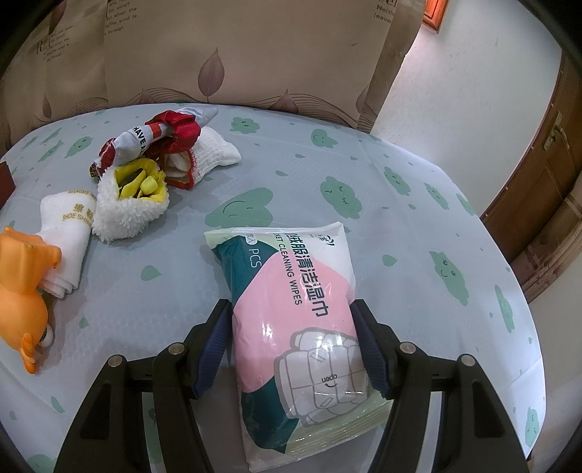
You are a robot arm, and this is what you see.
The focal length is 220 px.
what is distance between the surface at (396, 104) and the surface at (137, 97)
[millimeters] About 530 millimeters
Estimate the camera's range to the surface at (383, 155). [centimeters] About 34.9 centimeters
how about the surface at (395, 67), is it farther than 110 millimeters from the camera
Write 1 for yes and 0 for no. 1
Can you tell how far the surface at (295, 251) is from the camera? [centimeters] About 11.6 centimeters
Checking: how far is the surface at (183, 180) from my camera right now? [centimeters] About 17.6 centimeters
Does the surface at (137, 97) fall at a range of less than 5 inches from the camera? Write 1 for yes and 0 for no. 0
